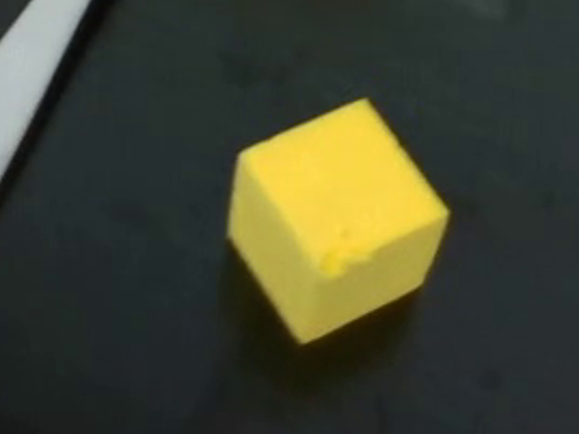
1. Would you mind estimating how wide the yellow cube at (340, 221) is? A rough figure will do.
approx. 5 cm
2. For this image, determine the depth of the yellow cube at (340, 221). A rough figure will do.
approx. 29 cm
